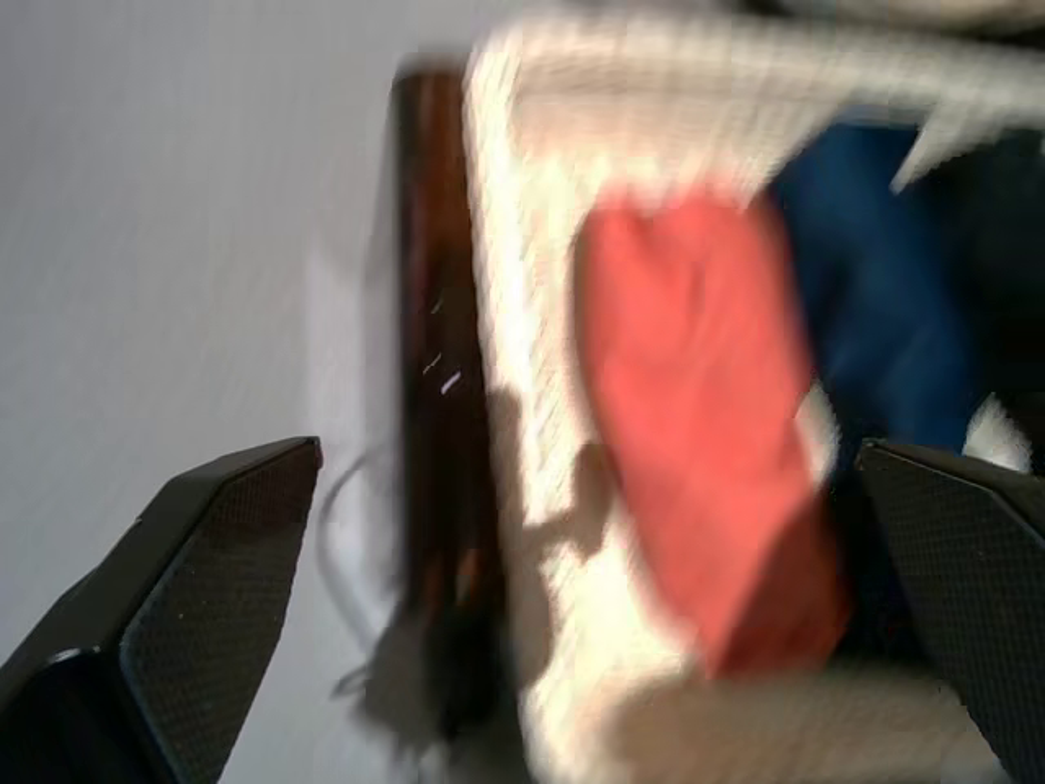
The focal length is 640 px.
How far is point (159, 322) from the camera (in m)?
0.35
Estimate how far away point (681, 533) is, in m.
0.30
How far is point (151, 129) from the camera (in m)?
0.36
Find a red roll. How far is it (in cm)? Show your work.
Position in the image: (704, 425)
Edge pixels: (671, 199), (744, 673)
Size in the image = √((744 - 671)² + (673 - 199)²) = 480 px
Real size ≈ 22.5 cm
Distance = focal length × real size / size in the image = 640 × 22.5 / 480 = 30.0 cm
